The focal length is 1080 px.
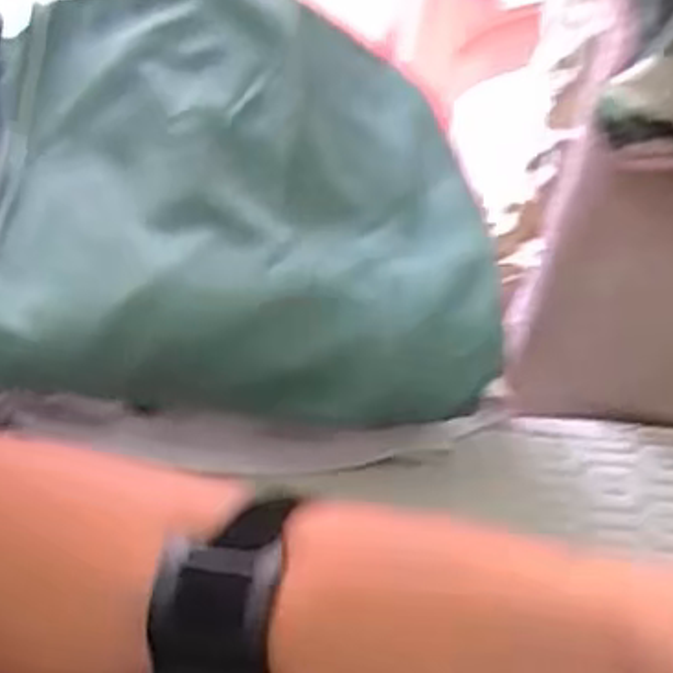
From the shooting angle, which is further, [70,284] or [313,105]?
[313,105]

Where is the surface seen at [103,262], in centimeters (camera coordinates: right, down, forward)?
(-12.2, -3.9, 55.7)

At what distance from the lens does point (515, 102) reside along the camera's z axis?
1.370 metres

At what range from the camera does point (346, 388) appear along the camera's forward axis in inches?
22.44

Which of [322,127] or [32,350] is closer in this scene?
[32,350]

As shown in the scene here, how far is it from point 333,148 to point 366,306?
10.3cm

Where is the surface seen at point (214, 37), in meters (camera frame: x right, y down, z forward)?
(-0.072, -0.174, 0.626)

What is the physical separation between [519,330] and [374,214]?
0.527 feet

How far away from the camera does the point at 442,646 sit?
0.273m

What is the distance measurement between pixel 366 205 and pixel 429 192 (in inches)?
1.59

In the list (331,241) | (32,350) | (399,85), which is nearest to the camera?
(32,350)

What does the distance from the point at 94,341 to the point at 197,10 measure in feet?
0.733

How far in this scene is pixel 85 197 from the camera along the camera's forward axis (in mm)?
596

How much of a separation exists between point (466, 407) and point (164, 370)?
0.162 metres

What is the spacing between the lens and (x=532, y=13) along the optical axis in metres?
1.361

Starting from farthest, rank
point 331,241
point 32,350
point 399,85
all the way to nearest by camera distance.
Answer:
point 399,85, point 331,241, point 32,350

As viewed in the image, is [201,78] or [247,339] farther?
[201,78]

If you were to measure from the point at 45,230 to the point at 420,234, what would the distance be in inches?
8.27

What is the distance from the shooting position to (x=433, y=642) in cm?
27.3

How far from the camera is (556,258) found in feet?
2.213

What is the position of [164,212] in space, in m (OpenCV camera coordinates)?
(-0.093, -0.067, 0.575)

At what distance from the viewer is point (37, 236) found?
580 mm

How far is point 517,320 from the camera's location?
727 mm
